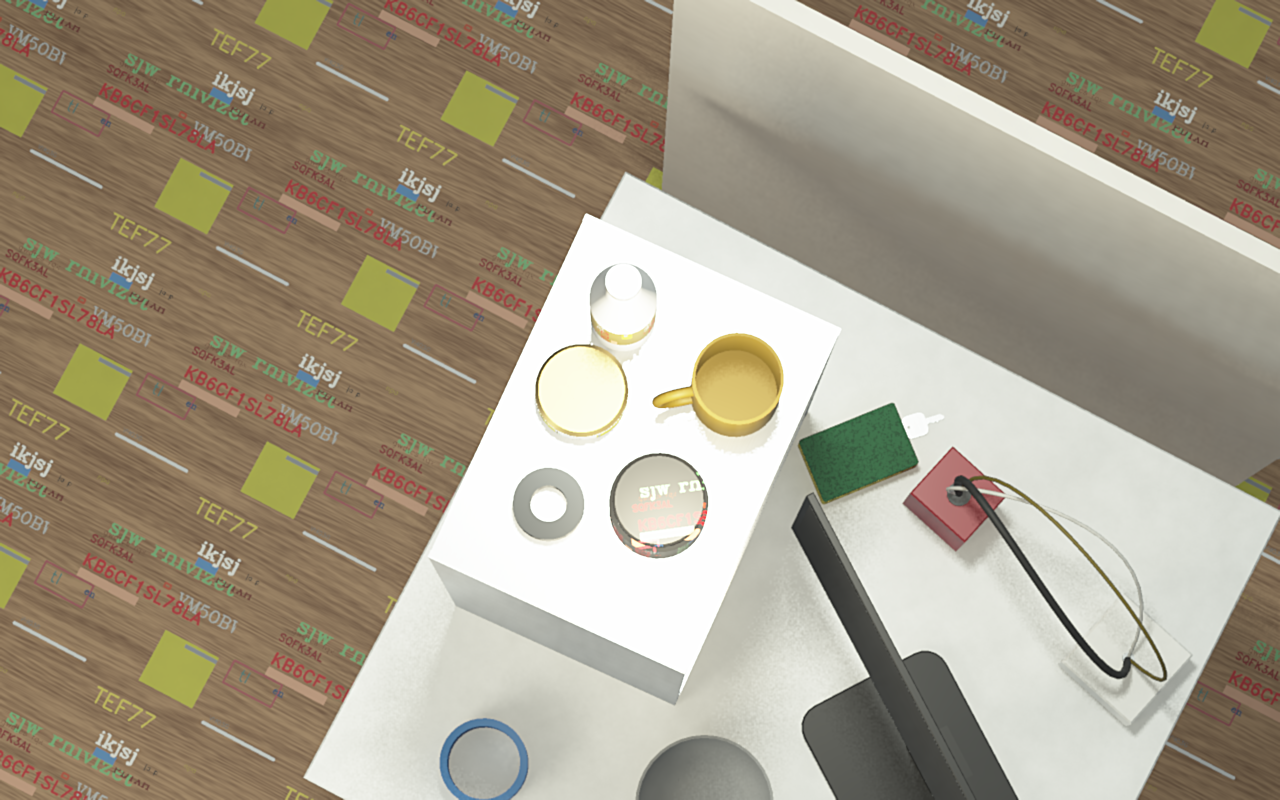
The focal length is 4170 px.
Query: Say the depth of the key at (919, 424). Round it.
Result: About 15 ft.
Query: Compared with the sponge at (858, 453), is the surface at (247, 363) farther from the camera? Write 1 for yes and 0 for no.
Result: 1
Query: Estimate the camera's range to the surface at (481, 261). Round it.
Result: About 17 ft.
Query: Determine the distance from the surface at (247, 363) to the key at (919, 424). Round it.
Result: About 4 ft.
